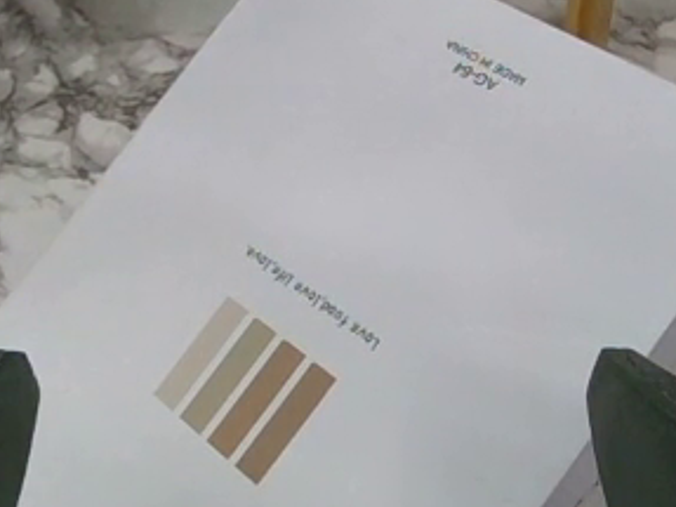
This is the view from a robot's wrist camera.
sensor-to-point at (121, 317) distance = 27.1 centimetres.
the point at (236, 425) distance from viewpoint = 24.8 centimetres.
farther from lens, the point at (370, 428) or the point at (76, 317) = The point at (76, 317).
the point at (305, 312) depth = 25.3 centimetres.
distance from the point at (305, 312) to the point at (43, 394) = 7.5 centimetres.
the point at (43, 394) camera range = 27.0 centimetres.
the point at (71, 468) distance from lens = 25.9 centimetres.
